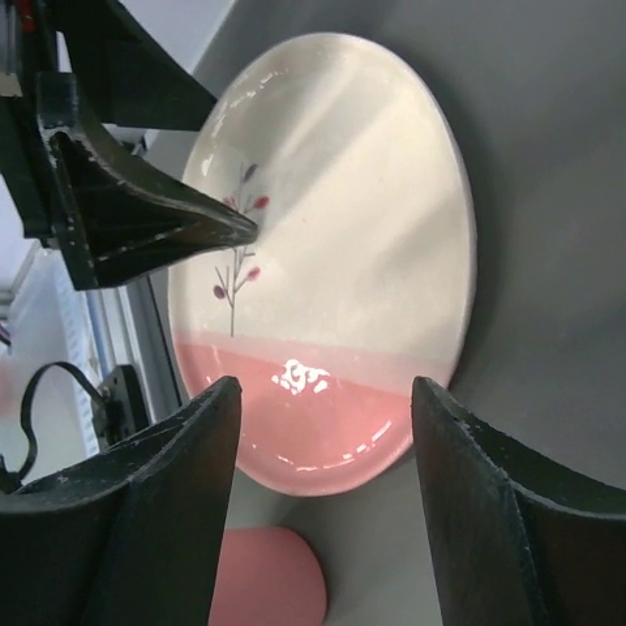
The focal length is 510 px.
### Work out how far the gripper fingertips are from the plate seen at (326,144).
The separation between the fingertips and the plate seen at (326,144) measures 12.6cm.

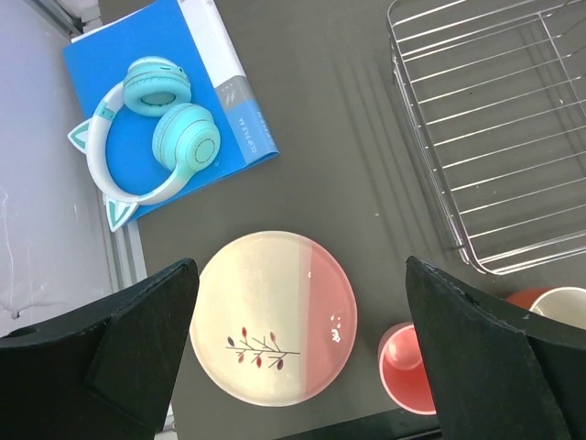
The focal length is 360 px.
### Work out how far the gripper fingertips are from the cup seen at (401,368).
The separation between the fingertips and the cup seen at (401,368) measures 32.4cm.

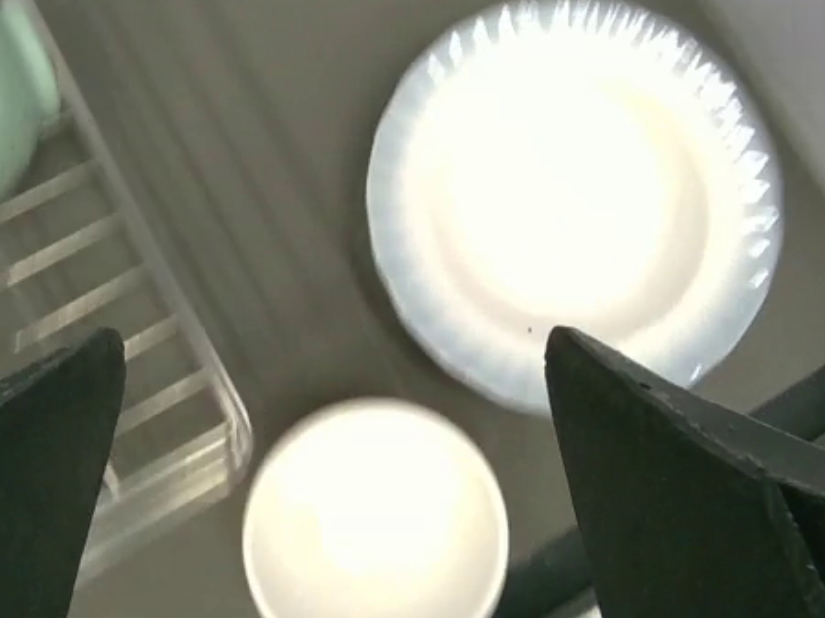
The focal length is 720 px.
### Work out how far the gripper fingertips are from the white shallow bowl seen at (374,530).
The separation between the fingertips and the white shallow bowl seen at (374,530) measures 24.2cm.

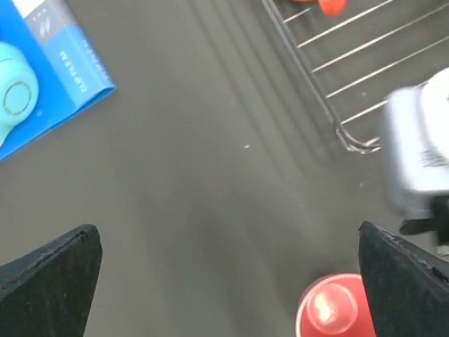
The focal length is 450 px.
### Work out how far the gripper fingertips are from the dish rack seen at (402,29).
The separation between the fingertips and the dish rack seen at (402,29) measures 39.3cm.

